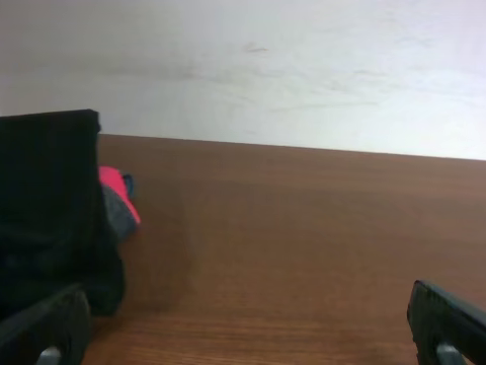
[request] am i left of the cloth seen at (22, 237)
Answer in JSON.
[reply] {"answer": false}
[request] In the direction the gripper is pointing, how far off is the cloth seen at (22, 237) (millimeters)? A rough figure will do. Answer in JSON.
[reply] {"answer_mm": 110}
